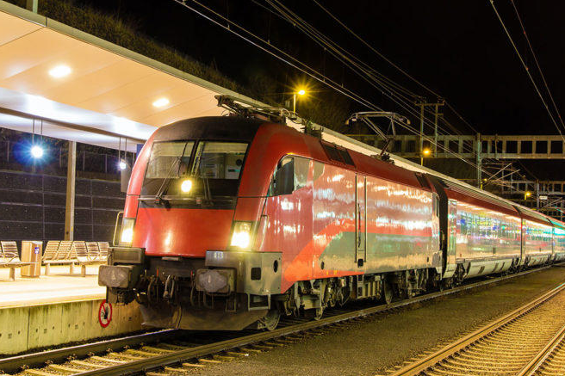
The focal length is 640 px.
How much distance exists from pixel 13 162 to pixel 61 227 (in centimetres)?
284

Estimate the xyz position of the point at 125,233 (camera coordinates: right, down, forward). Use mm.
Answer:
(-2432, 706, 9895)

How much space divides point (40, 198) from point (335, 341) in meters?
13.1

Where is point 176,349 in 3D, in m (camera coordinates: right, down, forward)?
(-1.53, 2.33, 9.19)

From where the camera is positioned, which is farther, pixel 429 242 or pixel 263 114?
pixel 429 242

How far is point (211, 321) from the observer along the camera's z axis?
9.09 meters

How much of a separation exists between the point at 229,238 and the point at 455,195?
42.1ft

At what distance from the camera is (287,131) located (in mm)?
10331

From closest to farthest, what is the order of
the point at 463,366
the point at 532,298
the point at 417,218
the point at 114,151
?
the point at 463,366
the point at 417,218
the point at 532,298
the point at 114,151

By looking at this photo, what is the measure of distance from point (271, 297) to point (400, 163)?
14457 millimetres

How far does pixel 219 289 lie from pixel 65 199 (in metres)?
13.9

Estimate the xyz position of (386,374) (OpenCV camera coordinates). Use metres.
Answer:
(1.31, 2.37, 8.12)

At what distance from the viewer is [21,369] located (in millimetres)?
7551

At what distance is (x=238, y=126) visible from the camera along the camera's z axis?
32.9ft

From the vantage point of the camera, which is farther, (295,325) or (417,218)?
(417,218)

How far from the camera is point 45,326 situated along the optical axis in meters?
9.17

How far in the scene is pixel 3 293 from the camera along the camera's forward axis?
1105 cm

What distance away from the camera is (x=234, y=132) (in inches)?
390

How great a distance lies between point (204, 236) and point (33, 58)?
5.49m

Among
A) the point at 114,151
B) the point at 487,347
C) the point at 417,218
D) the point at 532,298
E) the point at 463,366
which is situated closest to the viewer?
the point at 463,366

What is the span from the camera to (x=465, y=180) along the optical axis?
49.8 metres

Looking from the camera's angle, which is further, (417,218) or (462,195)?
(462,195)

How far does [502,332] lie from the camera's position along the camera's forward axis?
1265 cm
